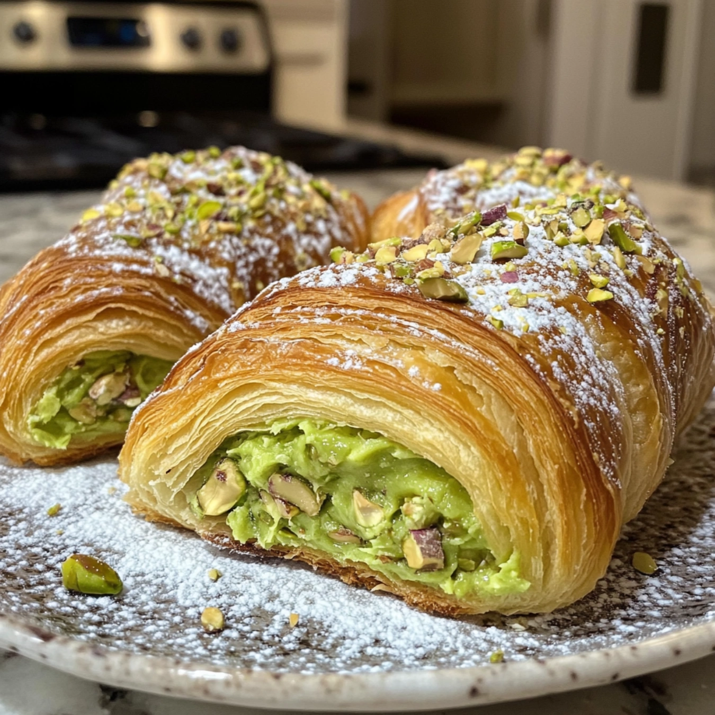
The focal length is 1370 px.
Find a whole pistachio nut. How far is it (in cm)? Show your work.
Pixel: (222, 488)
Endpoints: (206, 516), (235, 463)
Size in pixels = √((235 - 206)² + (516 - 463)²) = 60 px
Physical size ≈ 1.4 cm
Depth = focal length · physical size / size in pixels = 1370 · 1.4 / 60 = 32.0 cm
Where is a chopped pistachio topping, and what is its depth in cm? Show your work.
Pixel: (443, 290)
Endpoints: (418, 284), (468, 296)
Size in pixels = √((468 - 418)² + (296 - 284)²) = 51 px
Physical size ≈ 1.1 cm
Depth = focal length · physical size / size in pixels = 1370 · 1.1 / 51 = 29.5 cm
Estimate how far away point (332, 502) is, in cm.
30.5
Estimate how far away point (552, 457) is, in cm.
27.8
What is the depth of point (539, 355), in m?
0.284
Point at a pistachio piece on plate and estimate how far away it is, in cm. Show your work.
Pixel: (89, 575)
Endpoints: (62, 567), (121, 586)
Size in pixels = √((121 - 62)² + (586 - 567)²) = 62 px
Physical size ≈ 1.3 cm
Depth = focal length · physical size / size in pixels = 1370 · 1.3 / 62 = 28.7 cm
